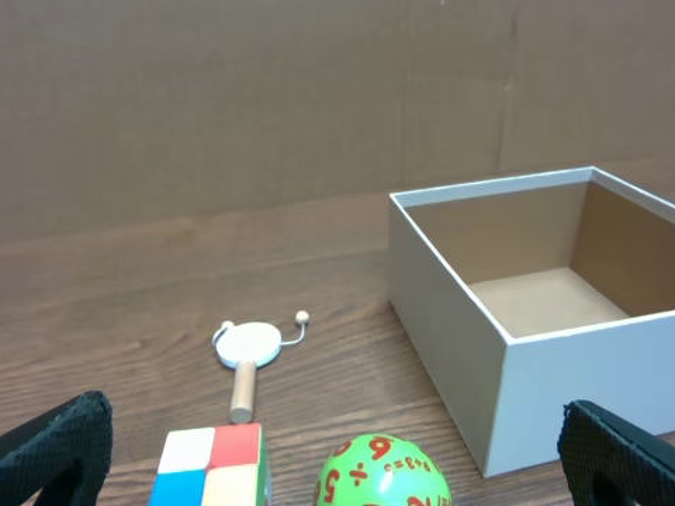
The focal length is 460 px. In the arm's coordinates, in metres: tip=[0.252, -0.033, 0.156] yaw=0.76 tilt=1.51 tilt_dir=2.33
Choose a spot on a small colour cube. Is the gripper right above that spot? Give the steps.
Small colour cube: pixel (213, 468)
Going straight down, the gripper lands: below the picture
Offset right in the picture ≈ -0.067 m
Offset up in the picture ≈ 0.075 m
Picture right, in the arm's axes = (cos(yaw), sin(yaw)) = (cos(0.76), sin(0.76)) = (0.725, 0.689)
Picture up, in the arm's axes = (-sin(yaw), cos(yaw)) = (-0.689, 0.725)
Move = offset right × picture right + offset up × picture up = -0.067 × (0.725, 0.689) + 0.075 × (-0.689, 0.725) = (-0.100, 0.008) m
Goal = tip + move = (0.252, -0.033) + (-0.100, 0.008) = (0.152, -0.025) m
Distance to move = √((-0.100)² + 0.008²) = 0.100 m
Lined up (within 0.02 m)? 0.100 ≥ 0.02, so no
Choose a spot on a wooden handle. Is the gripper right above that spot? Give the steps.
Wooden handle: pixel (243, 384)
Going straight down, the gripper lands: below the picture
Offset right in the picture ≈ -0.073 m
Offset up in the picture ≈ 0.164 m
Picture right, in the arm's axes = (cos(yaw), sin(yaw)) = (cos(0.76), sin(0.76)) = (0.725, 0.689)
Picture up, in the arm's axes = (-sin(yaw), cos(yaw)) = (-0.689, 0.725)
Move = offset right × picture right + offset up × picture up = -0.073 × (0.725, 0.689) + 0.164 × (-0.689, 0.725) = (-0.166, 0.069) m
Goal = tip + move = (0.252, -0.033) + (-0.166, 0.069) = (0.086, 0.036) m
Distance to move = √((-0.166)² + 0.069²) = 0.180 m
Lined up (within 0.02 m)? 0.180 ≥ 0.02, so no
